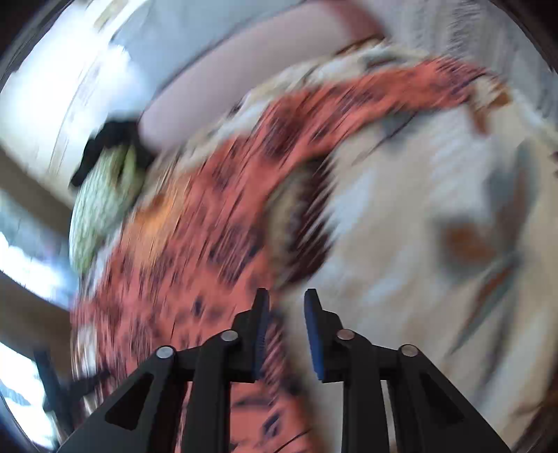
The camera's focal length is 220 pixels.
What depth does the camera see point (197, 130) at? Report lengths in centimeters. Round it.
46 centimeters
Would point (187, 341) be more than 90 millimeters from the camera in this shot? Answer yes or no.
Yes
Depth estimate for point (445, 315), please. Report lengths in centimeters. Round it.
10 centimeters
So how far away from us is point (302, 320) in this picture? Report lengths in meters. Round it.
0.16 meters
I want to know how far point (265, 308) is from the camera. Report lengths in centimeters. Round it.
10 centimeters
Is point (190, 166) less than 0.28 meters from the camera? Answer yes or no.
No
